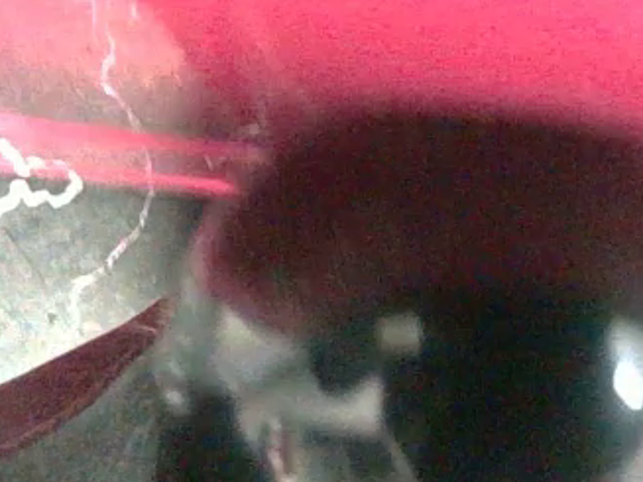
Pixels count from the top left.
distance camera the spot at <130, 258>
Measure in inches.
7.5 in
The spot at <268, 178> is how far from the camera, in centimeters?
17.6 cm
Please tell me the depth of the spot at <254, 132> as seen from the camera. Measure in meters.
0.184 m
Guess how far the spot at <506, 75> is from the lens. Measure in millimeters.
177 mm
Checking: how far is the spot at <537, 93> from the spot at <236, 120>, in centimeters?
6.5 cm
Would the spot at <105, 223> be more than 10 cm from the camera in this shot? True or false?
true
